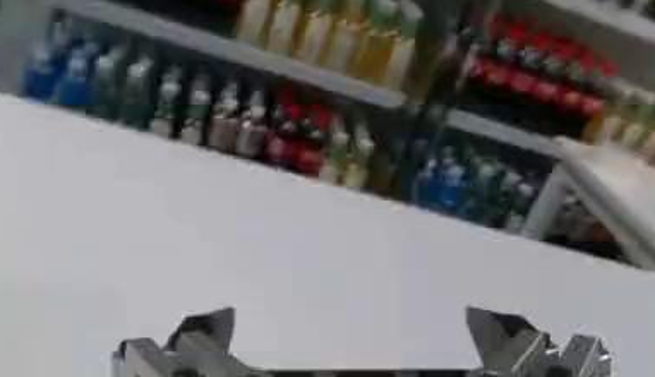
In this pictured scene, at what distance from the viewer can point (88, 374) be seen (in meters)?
0.320

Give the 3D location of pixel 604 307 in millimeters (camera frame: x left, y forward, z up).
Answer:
(-307, 630, -132)

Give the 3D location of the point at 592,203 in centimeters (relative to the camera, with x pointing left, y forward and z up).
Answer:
(-54.5, 117.0, -3.0)

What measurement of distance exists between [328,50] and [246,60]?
19.7 cm

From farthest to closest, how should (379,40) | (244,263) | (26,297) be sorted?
(379,40) → (244,263) → (26,297)

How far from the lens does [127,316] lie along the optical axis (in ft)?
1.208

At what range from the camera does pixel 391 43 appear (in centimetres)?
135.7

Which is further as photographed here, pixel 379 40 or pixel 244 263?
pixel 379 40

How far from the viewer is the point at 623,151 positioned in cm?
123.0

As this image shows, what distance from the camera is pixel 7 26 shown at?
117.6 centimetres

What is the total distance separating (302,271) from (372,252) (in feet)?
0.319

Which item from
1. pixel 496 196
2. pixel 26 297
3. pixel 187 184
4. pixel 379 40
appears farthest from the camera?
pixel 496 196

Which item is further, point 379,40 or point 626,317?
point 379,40

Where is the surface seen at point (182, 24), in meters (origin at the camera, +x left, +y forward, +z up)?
(0.321, 1.241, 0.362)

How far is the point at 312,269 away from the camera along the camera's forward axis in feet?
1.619

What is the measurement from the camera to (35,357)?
0.317 m

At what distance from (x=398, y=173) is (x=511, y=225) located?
1.346ft

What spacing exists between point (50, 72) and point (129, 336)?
110.5 cm

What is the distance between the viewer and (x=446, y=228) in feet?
2.162

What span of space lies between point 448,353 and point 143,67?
109.1cm

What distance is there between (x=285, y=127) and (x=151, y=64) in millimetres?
360

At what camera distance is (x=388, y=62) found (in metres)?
1.373

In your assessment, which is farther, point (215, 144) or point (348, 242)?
point (215, 144)
